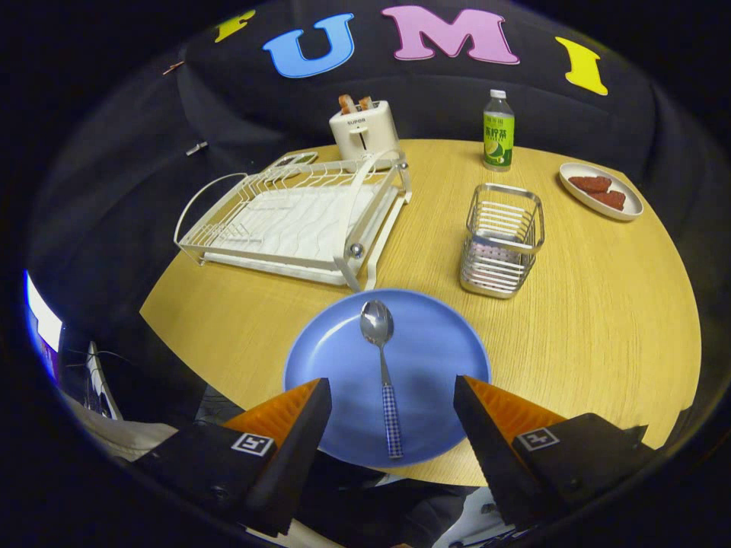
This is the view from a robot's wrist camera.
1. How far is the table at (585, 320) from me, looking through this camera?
about 18.3cm
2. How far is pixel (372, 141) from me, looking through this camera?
about 42.3cm
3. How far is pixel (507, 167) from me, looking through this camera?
about 39.8cm
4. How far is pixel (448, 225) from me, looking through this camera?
about 33.6cm
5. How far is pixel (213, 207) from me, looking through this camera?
about 44.8cm
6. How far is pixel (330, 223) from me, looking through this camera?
about 39.3cm
